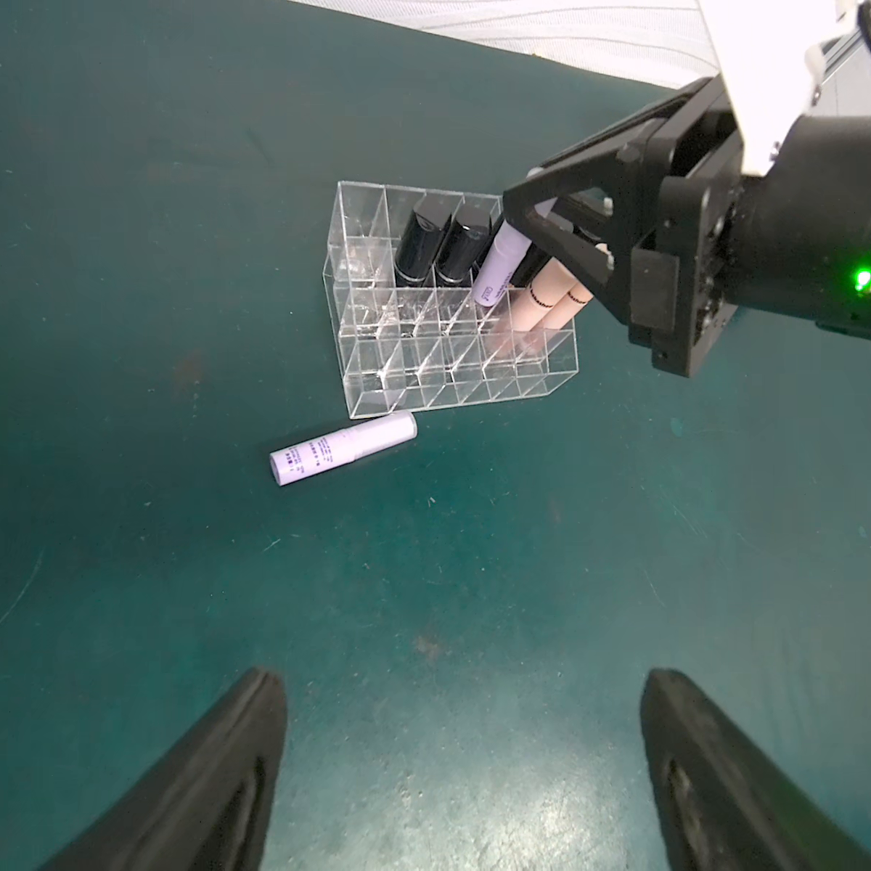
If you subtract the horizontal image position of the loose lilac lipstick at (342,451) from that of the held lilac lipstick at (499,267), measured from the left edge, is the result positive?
yes
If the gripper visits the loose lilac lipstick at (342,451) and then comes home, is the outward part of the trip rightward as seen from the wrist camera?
no
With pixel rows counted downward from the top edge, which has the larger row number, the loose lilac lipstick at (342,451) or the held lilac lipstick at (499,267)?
the loose lilac lipstick
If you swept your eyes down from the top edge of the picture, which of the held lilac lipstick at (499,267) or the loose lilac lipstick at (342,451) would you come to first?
the held lilac lipstick
